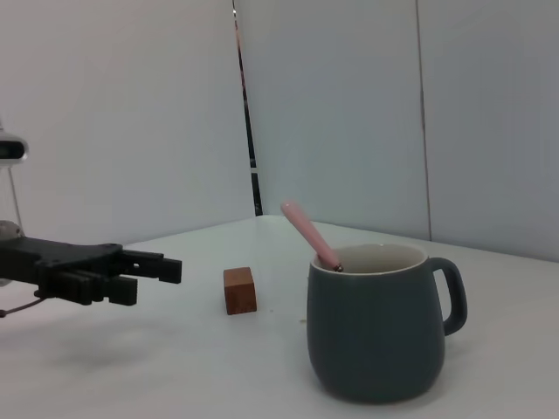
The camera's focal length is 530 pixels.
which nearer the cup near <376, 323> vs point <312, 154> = The cup near <376, 323>.
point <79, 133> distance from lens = 850mm.
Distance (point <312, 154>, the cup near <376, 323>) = 577mm.
